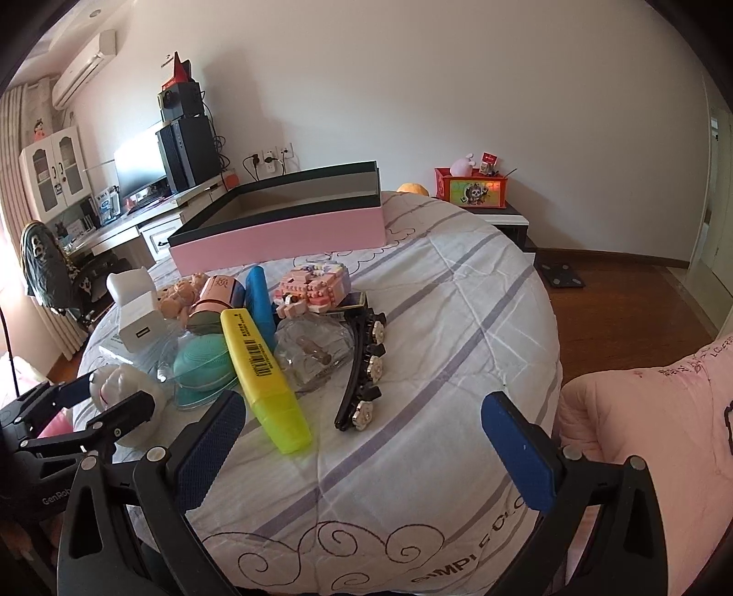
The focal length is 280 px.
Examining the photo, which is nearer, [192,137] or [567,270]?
[192,137]

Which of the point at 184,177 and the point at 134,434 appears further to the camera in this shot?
the point at 184,177

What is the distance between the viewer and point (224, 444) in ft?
0.295

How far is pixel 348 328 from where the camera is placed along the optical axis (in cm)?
20.0

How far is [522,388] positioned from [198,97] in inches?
67.34

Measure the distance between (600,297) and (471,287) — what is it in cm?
160.8

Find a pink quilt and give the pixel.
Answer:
(664,412)

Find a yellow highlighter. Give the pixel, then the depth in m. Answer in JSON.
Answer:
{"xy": [260, 361], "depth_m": 0.153}

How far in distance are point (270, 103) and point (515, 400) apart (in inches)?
62.85

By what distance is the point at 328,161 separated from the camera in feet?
4.322

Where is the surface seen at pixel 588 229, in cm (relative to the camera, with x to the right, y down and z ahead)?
(150.2, -55.5, 135.0)

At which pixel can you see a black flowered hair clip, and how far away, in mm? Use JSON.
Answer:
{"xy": [361, 372], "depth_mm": 158}

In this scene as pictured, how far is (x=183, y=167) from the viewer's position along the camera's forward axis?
102.3 cm

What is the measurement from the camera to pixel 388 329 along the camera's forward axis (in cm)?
19.7

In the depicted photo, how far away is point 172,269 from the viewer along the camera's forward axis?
0.353 meters

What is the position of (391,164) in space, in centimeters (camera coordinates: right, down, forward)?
(15.8, -77.0, 130.5)

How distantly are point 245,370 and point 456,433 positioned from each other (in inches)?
4.67

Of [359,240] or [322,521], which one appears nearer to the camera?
[322,521]

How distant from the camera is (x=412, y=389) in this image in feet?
0.509

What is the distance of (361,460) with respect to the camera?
125mm
